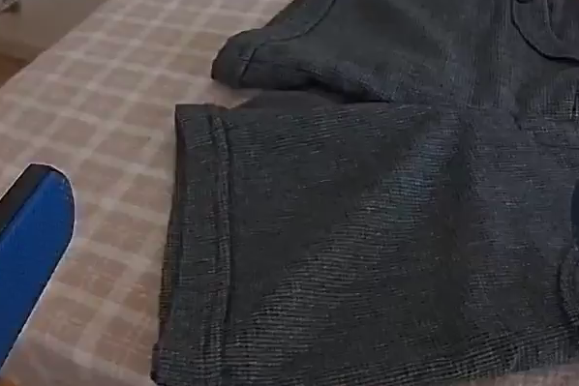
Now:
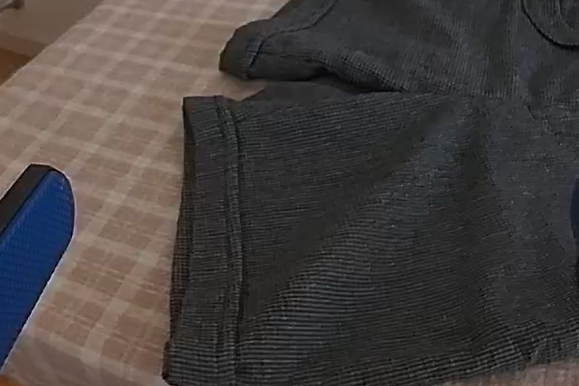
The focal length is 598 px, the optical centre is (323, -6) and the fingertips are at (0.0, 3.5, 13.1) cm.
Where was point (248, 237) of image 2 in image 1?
[236, 243]
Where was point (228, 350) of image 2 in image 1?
[214, 352]
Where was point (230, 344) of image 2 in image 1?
[217, 347]
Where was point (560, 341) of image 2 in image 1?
[538, 349]
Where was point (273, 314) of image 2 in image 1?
[259, 317]
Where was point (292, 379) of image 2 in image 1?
[277, 382]
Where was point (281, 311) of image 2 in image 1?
[267, 314]
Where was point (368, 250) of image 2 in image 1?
[353, 256]
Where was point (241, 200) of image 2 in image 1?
[231, 206]
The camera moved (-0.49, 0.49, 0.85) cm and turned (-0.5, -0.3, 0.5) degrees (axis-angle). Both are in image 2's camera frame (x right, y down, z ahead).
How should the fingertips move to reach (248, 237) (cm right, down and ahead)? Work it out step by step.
Match in image 1: (236, 243)
Lens distortion: too large to triangulate
Depth ≈ 33.9 cm
Right of the camera ≈ -4.6 cm
Down from the camera ≈ 14.7 cm
From the fingertips = (right, down, depth) - fingertips = (-4.6, 14.7, 33.9) - (0.0, 3.5, 13.1) = (-4.6, 11.2, 20.8) cm
Between the fingers? no
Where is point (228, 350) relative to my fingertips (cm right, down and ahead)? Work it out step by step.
Match in image 1: (214, 352)
Lens distortion: too large to triangulate
Depth ≈ 25.0 cm
Right of the camera ≈ -4.6 cm
Down from the camera ≈ 17.3 cm
From the fingertips = (right, down, depth) - fingertips = (-4.6, 17.3, 25.0) - (0.0, 3.5, 13.1) = (-4.6, 13.8, 11.9) cm
Between the fingers? no
